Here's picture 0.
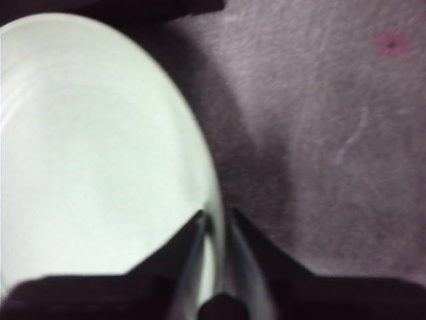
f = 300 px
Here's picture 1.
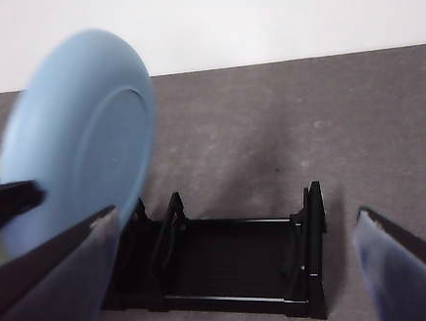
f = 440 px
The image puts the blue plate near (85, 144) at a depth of 315mm.
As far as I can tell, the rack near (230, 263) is 524mm from the camera.
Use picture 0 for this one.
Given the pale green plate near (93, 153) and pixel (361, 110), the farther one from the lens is the pale green plate near (93, 153).
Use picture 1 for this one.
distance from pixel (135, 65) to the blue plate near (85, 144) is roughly 89mm
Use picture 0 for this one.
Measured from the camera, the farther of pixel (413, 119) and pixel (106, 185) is pixel (106, 185).
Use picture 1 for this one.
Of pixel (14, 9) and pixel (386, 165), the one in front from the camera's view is pixel (386, 165).
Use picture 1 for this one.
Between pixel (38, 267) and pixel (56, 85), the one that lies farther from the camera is pixel (56, 85).
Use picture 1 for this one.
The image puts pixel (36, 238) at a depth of 293mm.
